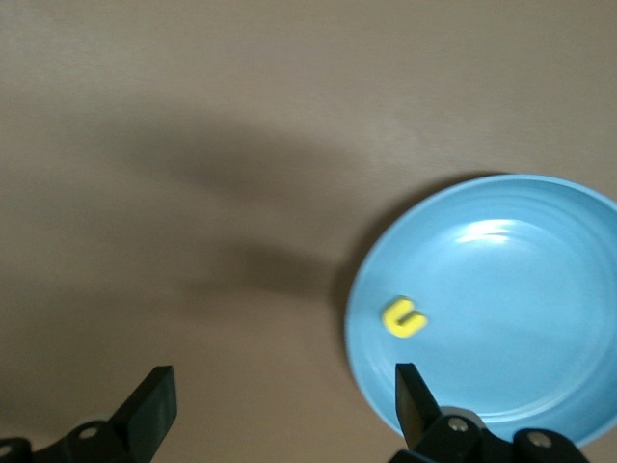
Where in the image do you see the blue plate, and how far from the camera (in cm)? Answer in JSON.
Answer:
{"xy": [482, 318], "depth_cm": 25.2}

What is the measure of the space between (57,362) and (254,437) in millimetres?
162

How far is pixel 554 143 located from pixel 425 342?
0.153 meters

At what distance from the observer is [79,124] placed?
0.245 meters

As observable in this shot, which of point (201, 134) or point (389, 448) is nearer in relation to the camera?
point (201, 134)

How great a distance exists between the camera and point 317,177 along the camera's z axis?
24.3 cm

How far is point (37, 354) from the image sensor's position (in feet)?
0.927

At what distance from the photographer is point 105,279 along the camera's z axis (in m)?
0.266

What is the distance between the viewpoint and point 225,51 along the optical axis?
0.230 m

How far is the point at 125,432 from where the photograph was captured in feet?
0.365

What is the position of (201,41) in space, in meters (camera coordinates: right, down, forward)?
(-0.067, -0.119, 0.230)

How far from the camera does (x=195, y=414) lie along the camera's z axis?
11.25 inches

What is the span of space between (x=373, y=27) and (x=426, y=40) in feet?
0.108

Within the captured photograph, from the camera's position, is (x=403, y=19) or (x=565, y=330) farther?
(x=565, y=330)

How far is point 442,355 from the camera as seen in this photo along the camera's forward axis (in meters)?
0.259

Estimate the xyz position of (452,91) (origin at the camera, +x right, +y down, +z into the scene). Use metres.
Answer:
(0.087, -0.087, 0.228)

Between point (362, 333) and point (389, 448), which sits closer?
point (362, 333)

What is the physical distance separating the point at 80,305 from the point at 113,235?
61mm
